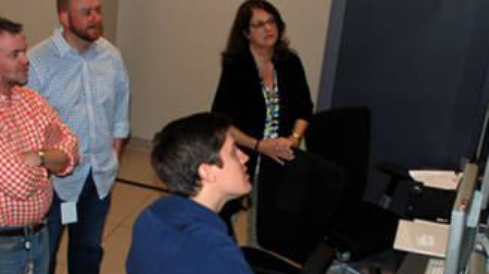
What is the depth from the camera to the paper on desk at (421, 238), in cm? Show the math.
Opposite edges: (395, 233), (448, 242)
Actual span across the line of sight ≈ 21.5 cm
Span in the image = √((448 − 395)² + (242 − 233)²) = 54 px
Focal length ≈ 840 px
Distance from the camera = focal length × actual span ÷ span in the image = 840 × 21.5 ÷ 54 = 334.4 cm
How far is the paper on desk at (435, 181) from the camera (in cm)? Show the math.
Opposite edges: (408, 173), (461, 176)
Actual span across the line of sight ≈ 27.1 cm
Span in the image = √((461 − 408)² + (176 − 173)²) = 53 px
Distance from the camera = focal length × actual span ÷ span in the image = 840 × 27.1 ÷ 53 = 429.5 cm
